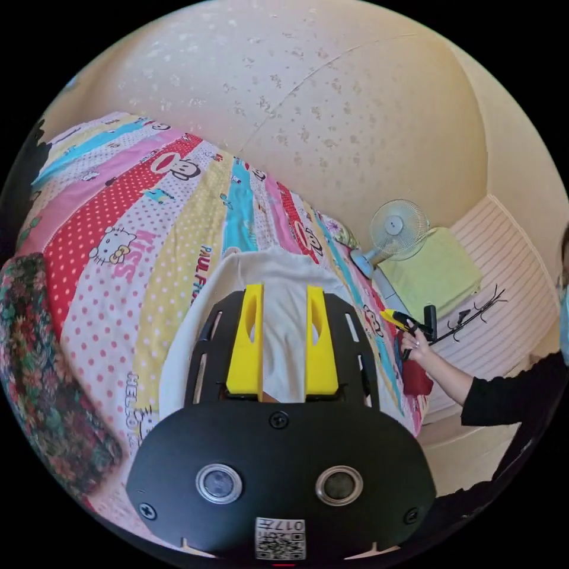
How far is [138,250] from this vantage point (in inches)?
8.99

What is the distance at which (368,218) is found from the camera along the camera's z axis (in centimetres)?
145.9

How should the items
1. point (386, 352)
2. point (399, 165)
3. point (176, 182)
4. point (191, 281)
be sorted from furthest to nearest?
point (399, 165) → point (386, 352) → point (176, 182) → point (191, 281)

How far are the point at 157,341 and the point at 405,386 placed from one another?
1.06 m

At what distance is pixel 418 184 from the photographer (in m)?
1.14

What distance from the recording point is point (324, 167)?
1013 mm

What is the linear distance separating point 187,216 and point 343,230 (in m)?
1.21

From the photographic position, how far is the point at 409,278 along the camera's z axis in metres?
1.83

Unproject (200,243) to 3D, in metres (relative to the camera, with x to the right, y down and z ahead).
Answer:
(-0.190, -0.106, 0.339)

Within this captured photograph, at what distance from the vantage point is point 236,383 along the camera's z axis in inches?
2.47

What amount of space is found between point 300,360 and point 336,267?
0.68 metres

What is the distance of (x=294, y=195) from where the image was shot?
1114 mm

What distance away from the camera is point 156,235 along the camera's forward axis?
269mm

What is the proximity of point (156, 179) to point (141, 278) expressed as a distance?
1.220 feet

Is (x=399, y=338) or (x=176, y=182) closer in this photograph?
(x=176, y=182)

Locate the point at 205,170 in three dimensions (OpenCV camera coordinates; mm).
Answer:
(-327, -487, 534)

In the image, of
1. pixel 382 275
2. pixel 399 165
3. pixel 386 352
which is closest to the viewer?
pixel 386 352

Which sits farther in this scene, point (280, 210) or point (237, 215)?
point (280, 210)

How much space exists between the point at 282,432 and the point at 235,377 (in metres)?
0.03

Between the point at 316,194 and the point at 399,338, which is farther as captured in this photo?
the point at 316,194

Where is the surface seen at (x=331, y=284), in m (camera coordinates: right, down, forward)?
(0.175, -0.022, 0.622)

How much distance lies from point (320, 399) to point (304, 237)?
82.5cm

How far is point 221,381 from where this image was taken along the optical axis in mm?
63
